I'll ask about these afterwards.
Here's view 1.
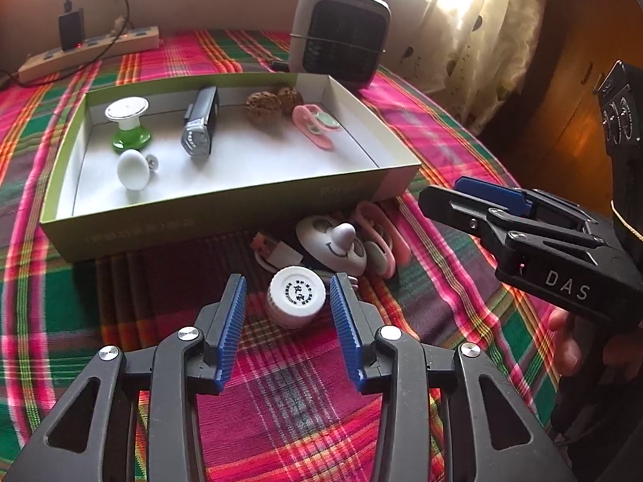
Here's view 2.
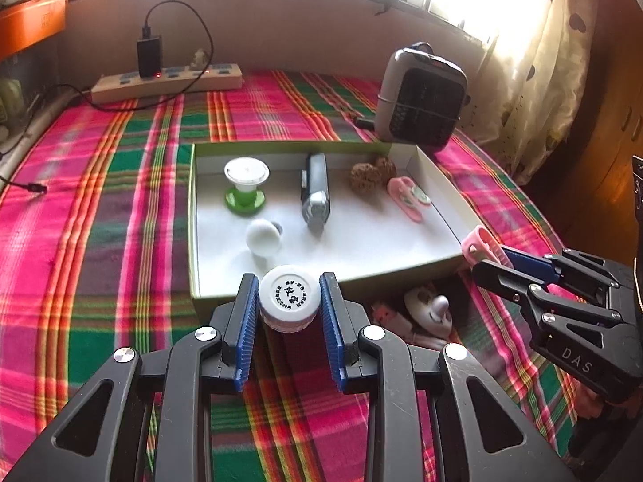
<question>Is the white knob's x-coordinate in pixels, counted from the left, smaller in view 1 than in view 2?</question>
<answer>yes</answer>
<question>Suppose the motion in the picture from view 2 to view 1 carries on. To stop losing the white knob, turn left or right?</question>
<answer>left</answer>
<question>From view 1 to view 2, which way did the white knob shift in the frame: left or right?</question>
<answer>right</answer>
